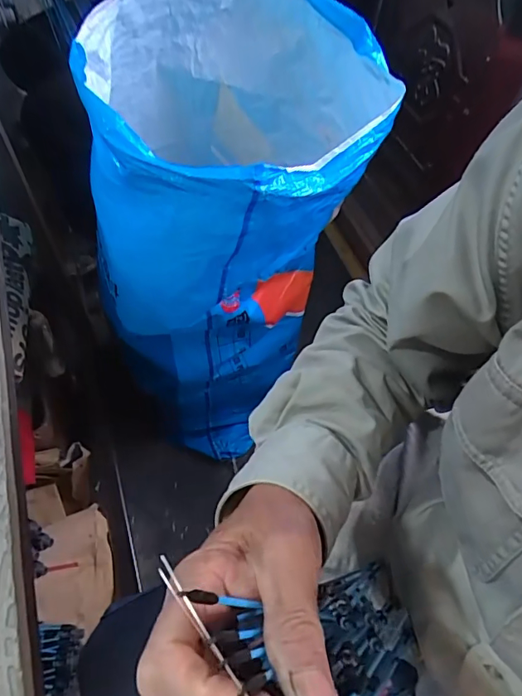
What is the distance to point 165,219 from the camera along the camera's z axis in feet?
1.619

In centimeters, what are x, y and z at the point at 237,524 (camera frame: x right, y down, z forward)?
(-1.1, 7.8, 20.9)

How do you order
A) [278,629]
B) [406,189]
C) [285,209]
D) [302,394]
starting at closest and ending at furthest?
[278,629] < [302,394] < [285,209] < [406,189]

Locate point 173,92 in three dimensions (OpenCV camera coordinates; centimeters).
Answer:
(-13.1, -38.0, 71.3)

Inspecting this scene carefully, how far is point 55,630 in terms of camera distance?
669 mm

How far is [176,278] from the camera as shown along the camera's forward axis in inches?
22.18

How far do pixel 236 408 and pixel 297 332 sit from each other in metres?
0.224

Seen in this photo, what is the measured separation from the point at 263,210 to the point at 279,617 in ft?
1.286

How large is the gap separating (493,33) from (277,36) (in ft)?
1.645

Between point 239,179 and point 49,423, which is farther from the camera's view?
point 49,423

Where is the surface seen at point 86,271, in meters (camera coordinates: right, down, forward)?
(-0.407, -0.178, 1.104)

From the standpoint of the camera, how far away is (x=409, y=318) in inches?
10.93

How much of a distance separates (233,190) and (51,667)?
653 millimetres

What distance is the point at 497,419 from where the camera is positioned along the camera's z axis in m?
0.229

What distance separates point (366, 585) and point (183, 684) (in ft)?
0.996

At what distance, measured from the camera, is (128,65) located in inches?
25.95

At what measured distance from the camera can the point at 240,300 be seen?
2.309ft

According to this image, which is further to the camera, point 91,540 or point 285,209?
point 91,540

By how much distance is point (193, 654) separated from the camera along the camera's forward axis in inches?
6.13

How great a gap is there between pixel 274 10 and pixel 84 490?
0.898 metres

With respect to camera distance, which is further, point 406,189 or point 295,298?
point 406,189

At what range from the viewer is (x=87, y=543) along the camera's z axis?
0.816 m

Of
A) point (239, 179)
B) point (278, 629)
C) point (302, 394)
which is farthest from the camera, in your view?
point (239, 179)
